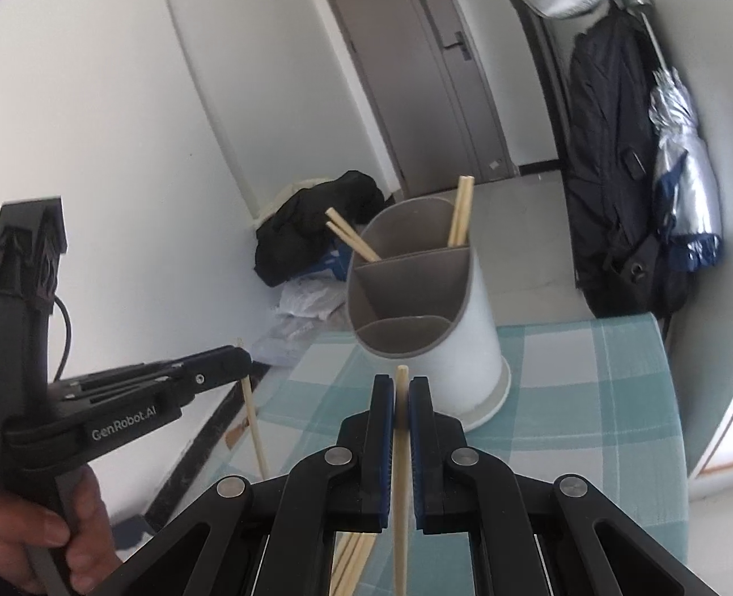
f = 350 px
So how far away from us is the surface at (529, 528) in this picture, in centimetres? 4.7
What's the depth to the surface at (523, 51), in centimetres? 164.9
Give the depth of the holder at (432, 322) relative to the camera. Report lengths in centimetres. 24.4
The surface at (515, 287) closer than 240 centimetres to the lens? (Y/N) Y
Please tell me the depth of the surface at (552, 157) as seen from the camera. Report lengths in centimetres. 199.9
